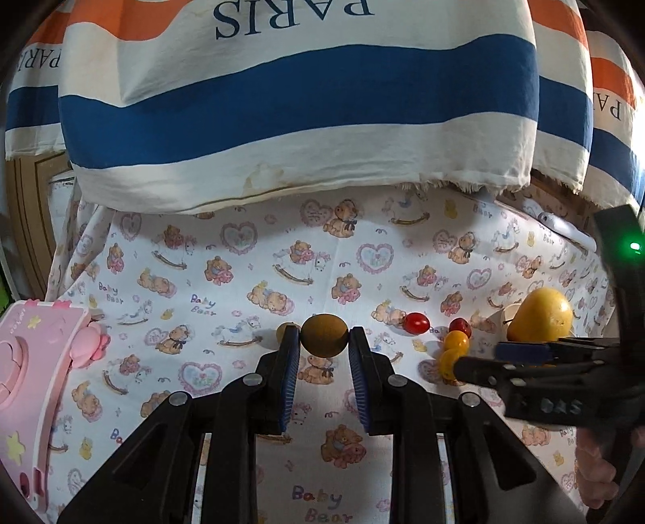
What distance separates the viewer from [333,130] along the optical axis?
0.473ft

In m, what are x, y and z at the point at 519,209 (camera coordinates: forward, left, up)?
(0.285, -0.307, 0.092)

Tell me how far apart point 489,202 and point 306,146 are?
0.706ft

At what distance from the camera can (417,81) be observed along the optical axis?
0.415 feet

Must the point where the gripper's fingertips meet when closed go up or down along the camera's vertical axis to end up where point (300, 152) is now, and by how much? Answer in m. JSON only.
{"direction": "up", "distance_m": 0.111}

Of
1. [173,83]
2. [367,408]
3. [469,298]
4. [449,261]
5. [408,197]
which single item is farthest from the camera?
[469,298]

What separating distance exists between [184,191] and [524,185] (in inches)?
9.23

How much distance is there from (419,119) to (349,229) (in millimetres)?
118

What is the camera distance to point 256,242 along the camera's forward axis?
8.89 inches

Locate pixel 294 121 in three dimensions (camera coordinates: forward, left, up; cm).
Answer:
(14.2, 1.8, 9.7)

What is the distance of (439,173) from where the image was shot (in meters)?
0.144

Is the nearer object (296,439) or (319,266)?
(296,439)

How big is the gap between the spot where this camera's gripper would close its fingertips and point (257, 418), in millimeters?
69

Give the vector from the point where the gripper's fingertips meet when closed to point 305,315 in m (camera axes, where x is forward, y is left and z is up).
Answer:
(0.119, 0.016, -0.013)

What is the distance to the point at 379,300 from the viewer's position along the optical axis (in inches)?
10.17

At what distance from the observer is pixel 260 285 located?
249 millimetres

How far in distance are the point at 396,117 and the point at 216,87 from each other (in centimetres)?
13.1

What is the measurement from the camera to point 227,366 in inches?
7.08

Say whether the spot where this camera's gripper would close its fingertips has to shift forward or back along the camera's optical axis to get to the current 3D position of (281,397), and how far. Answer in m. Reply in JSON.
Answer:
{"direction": "back", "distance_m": 0.058}

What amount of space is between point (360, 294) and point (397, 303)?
0.146 ft

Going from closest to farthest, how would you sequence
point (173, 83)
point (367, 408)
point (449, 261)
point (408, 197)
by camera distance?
point (367, 408) → point (173, 83) → point (408, 197) → point (449, 261)

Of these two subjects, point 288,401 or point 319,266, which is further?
point 319,266

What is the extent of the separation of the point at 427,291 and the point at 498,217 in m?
0.118

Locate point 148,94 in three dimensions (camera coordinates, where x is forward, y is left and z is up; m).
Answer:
(0.120, 0.135, 0.136)

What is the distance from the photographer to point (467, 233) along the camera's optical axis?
22.1 cm

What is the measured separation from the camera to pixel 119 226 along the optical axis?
0.676 feet
